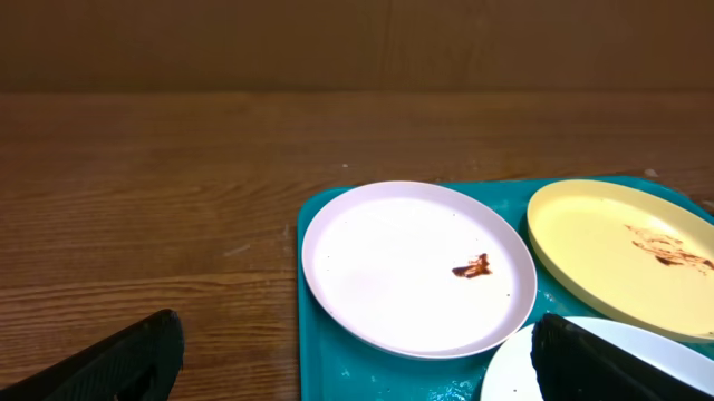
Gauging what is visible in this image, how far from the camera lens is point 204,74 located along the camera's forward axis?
0.559 m

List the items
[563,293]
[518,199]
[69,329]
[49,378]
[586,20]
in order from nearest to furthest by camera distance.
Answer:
[49,378]
[69,329]
[563,293]
[518,199]
[586,20]

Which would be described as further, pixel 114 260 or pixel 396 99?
pixel 396 99

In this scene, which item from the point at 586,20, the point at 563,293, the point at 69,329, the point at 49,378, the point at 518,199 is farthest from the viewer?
the point at 586,20

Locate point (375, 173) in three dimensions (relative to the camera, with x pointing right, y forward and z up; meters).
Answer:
(0.020, 0.419, 0.033)

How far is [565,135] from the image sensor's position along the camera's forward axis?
51.8cm

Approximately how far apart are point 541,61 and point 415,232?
0.469m

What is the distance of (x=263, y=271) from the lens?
300 mm

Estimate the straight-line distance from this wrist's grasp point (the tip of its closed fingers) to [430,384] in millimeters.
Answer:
170

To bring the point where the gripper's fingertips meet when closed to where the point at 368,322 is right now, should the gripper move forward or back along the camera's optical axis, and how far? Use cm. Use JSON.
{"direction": "forward", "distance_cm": 16.8}

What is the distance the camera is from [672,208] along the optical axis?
368 millimetres

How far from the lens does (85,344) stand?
0.797ft

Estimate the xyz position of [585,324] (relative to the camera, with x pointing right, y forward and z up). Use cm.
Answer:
(16.0, 25.3, -8.7)

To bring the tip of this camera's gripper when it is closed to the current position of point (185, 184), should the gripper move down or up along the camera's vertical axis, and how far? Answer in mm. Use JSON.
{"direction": "up", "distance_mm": 52}

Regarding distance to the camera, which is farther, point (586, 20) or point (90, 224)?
point (586, 20)

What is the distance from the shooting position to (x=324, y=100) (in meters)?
0.565

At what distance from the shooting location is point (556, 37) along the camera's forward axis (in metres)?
0.594

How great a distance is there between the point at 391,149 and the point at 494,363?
29.2 cm

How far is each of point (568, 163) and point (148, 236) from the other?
48.4 cm

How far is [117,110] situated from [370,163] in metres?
0.369

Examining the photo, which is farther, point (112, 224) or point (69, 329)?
point (112, 224)

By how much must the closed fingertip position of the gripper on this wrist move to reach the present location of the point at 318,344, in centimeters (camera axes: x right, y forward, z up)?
(-2.7, 15.6, -6.6)

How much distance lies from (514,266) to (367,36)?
1.360ft

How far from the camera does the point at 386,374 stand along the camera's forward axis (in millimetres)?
238

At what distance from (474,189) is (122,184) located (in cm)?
37.3

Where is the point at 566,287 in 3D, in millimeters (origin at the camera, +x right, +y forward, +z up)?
(171, 295, -71)

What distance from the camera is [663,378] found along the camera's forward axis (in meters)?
0.062
